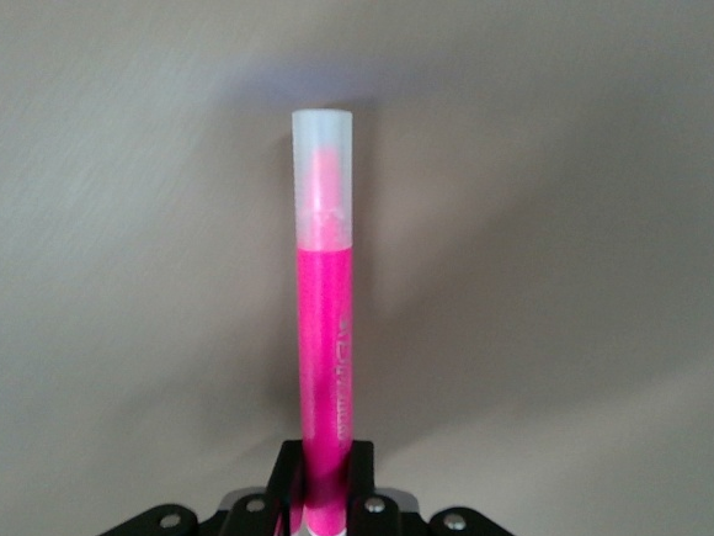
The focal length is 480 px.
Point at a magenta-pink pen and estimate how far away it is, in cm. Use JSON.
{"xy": [321, 129], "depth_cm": 11.8}
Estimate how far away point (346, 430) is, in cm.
14.2
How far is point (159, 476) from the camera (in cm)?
17.7
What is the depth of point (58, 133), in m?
0.134
